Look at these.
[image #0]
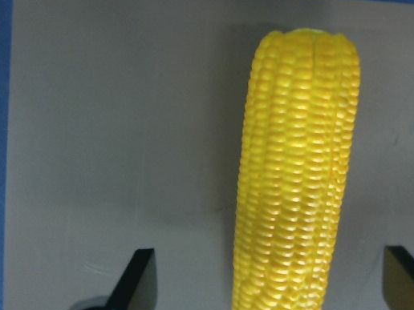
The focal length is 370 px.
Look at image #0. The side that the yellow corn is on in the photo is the right.
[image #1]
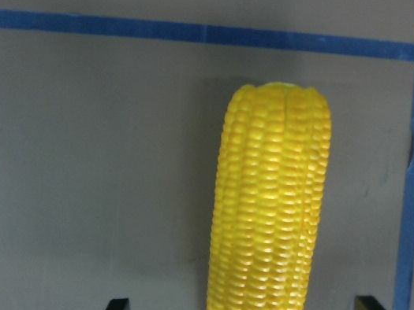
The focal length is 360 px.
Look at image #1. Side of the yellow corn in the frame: right.
